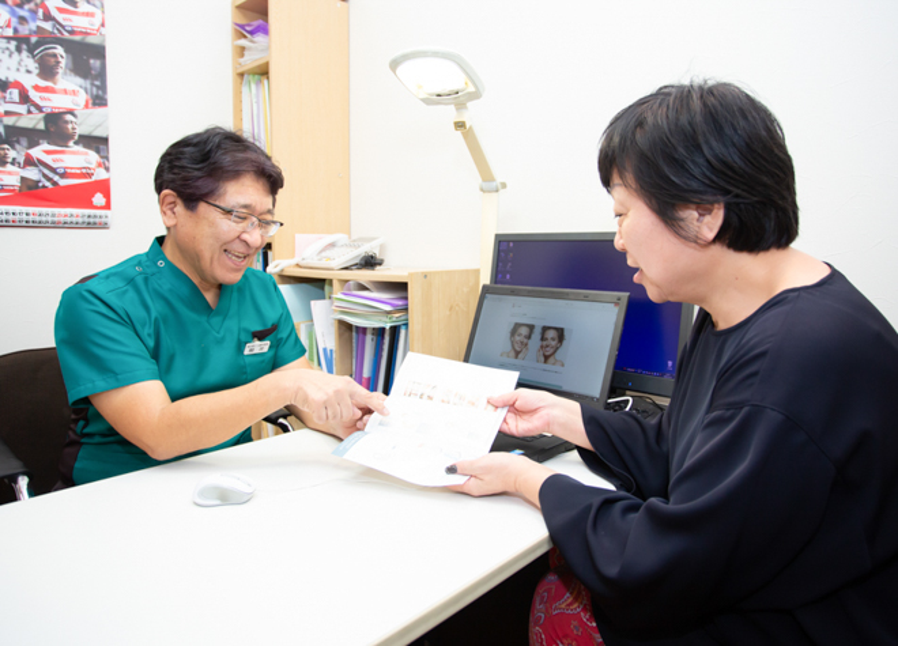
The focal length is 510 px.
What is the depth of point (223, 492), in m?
0.85
